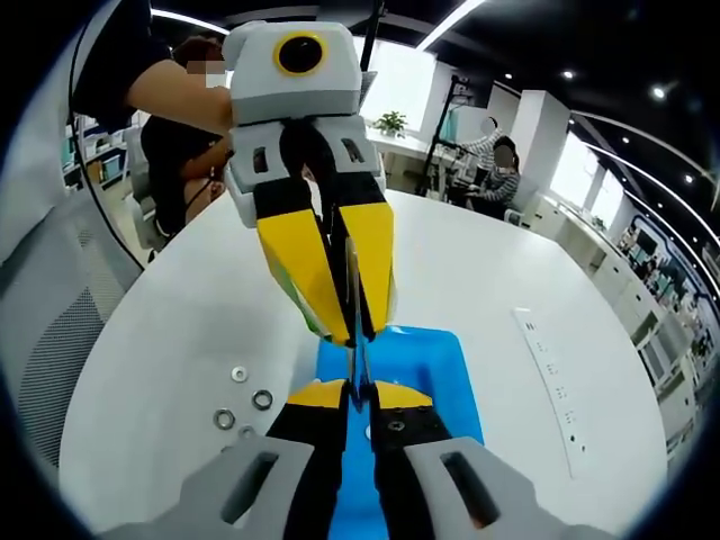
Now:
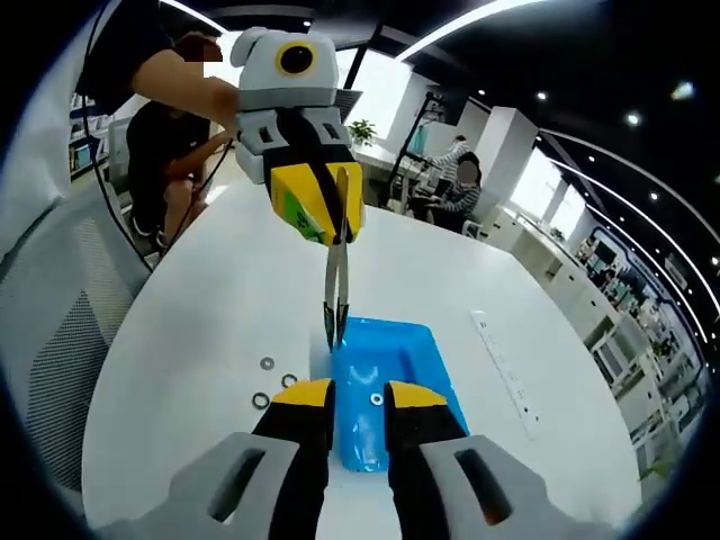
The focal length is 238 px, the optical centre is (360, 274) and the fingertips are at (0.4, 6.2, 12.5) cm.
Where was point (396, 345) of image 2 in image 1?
[417, 358]
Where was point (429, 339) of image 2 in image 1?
[456, 349]
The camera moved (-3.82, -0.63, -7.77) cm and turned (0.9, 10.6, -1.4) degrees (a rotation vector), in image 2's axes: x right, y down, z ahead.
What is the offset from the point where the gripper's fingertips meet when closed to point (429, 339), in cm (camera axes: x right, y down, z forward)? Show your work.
Match in image 1: (456, 349)
Lens distortion: too large to triangulate
Depth by eye ~ 28.0 cm
Right of the camera ~ 8.5 cm
Down from the camera ~ 8.0 cm
From the fingertips = (right, down, depth) - fingertips = (8.5, 8.0, 28.0) - (0.4, 6.2, 12.5) = (8.1, 1.8, 15.5) cm
Would closing now pinch that exact spot? no
